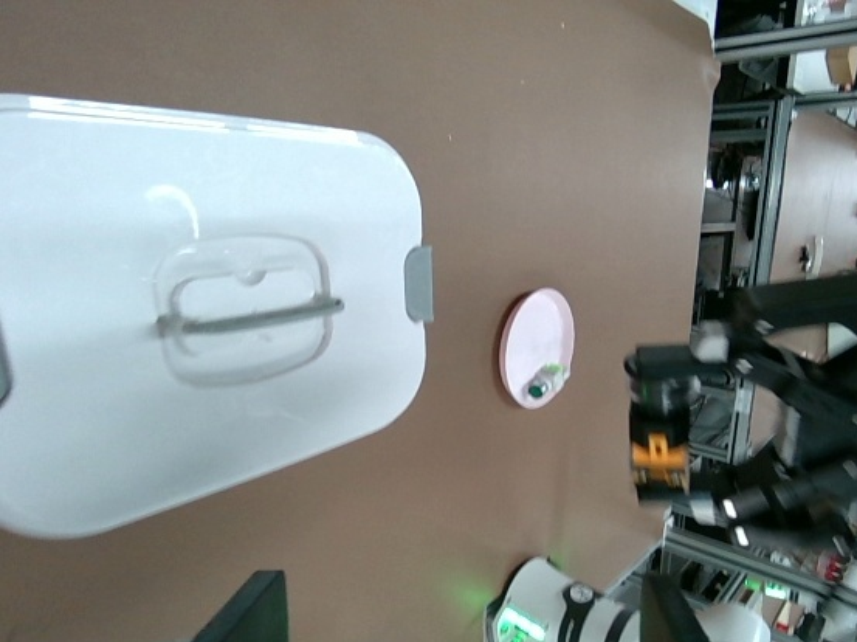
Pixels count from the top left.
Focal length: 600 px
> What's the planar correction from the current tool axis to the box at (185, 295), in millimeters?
Left by 182 mm; up by 95 mm.
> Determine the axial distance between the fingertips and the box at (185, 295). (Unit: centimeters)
Approx. 20.7 cm.
